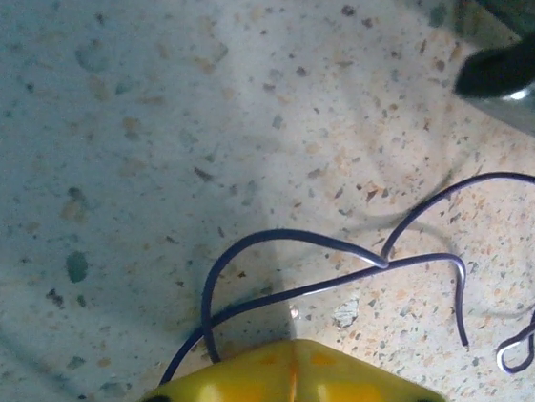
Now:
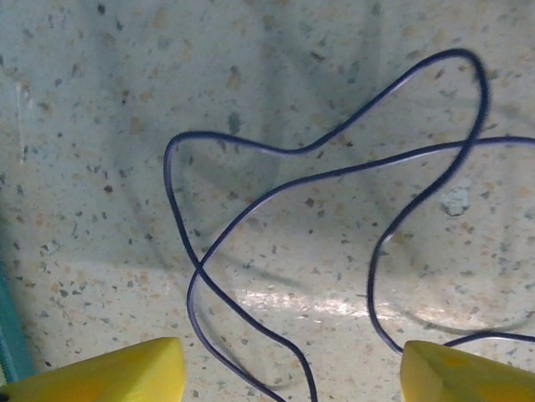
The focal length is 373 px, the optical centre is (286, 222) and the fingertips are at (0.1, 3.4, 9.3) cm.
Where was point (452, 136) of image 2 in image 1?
[347, 254]
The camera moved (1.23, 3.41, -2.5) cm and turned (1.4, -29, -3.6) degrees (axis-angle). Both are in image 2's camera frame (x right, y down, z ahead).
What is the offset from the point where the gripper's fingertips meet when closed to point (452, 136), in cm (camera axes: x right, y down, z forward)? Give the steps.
Match in image 1: (347, 254)
Lens distortion: small
With the camera's turn undone = (347, 254) rotated by (-1.4, 29, 3.6) degrees = (577, 285)
Parallax in y = 285 - 136 = 149 px
Pixels from centre = 285 - 222 = 63 px
Depth = (focal length * move down - pixels from centre * move ahead) / parallax = (373 * 3.41 - 63 * (-2.5)) / 149 = (1271.93 - (-157.5)) / 149 = 1429.43 / 149 = 9.6 cm
Right of the camera = (x - centre x) * depth / focal length = (452 - 286) * 9.6 / 373 = 4.3 cm
Down from the camera = (y - centre y) * depth / focal length = (136 - 222) * 9.6 / 373 = -2.2 cm
Offset = (right, down, depth) - fingertips = (4.3, -2.2, 9.6) - (0.1, 3.4, 9.3) = (4.2, -5.6, 0.3) cm
Between the fingers? no
